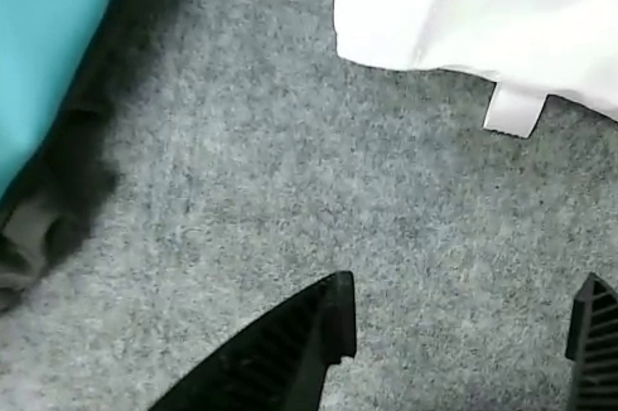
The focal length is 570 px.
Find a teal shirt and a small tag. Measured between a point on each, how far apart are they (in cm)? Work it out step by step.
Teal shirt: pixel (51, 14), depth ~ 13.3 cm
Small tag: pixel (513, 110), depth ~ 17.1 cm
Difference in the image plane ~ 11.8 cm
Depth difference = 17.1 - 13.3 = 3.8 cm
Straight-line distance = sqrt(difference in the image plane**2 + depth difference**2) = sqrt(11.8**2 + 3.8**2) = 12.4 cm
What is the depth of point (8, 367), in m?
0.207
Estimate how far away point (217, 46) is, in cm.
16.8
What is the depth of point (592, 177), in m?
0.178
